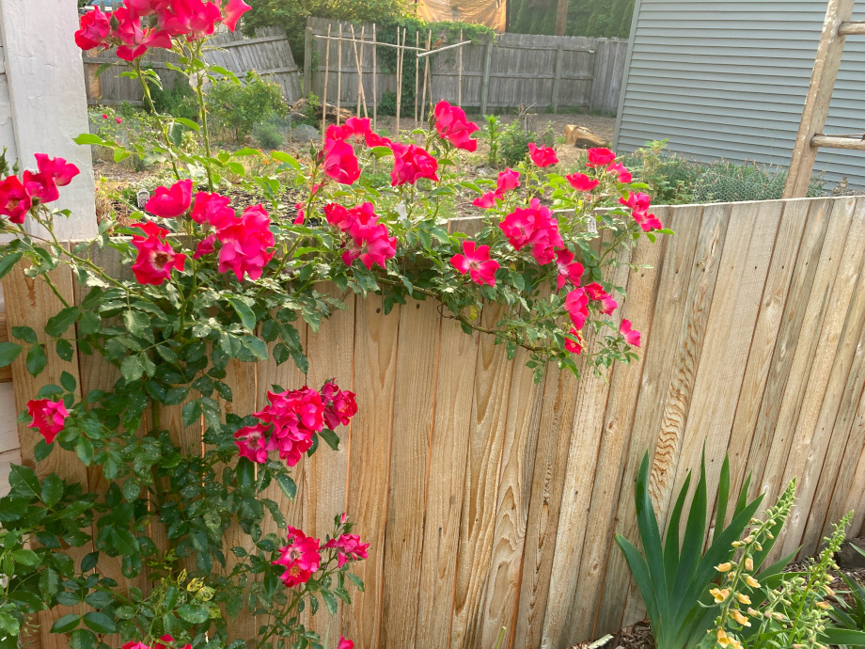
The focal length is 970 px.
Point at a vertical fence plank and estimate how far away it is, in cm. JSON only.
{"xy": [615, 441], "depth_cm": 259.0}
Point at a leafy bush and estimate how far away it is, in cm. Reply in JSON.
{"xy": [687, 561], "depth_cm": 256.1}
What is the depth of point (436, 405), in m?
2.252
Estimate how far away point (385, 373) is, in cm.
215.3
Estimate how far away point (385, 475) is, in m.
2.236
